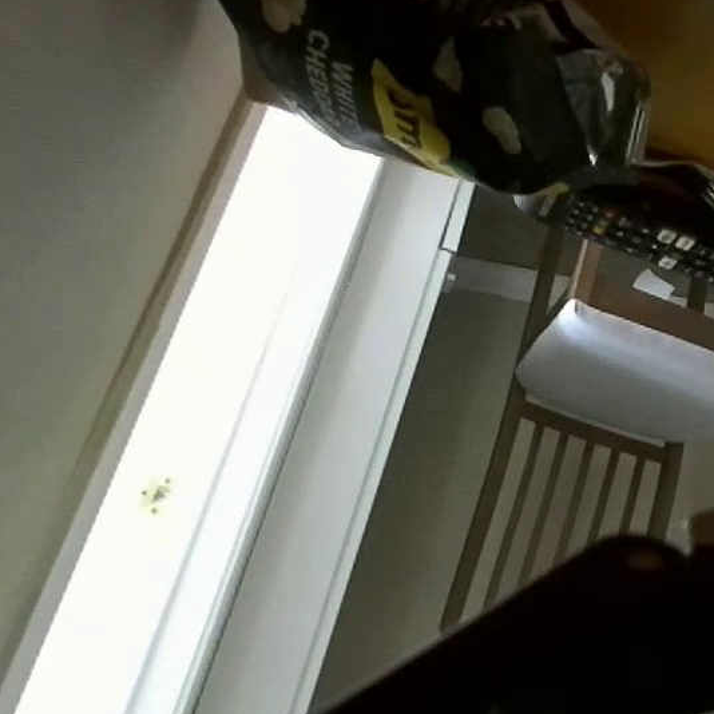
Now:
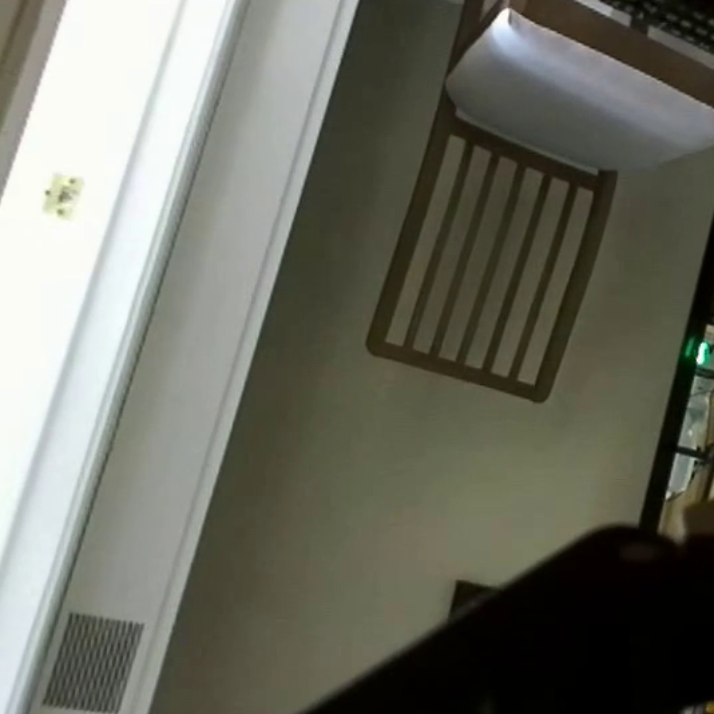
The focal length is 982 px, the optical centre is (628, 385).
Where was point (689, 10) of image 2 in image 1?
out of view
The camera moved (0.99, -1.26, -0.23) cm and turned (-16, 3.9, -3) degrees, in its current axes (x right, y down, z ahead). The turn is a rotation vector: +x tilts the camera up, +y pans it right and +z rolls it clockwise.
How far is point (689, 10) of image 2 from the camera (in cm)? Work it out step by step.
Same point in image 1: out of view, so can't triangulate
Estimated depth ≈ 49.0 cm
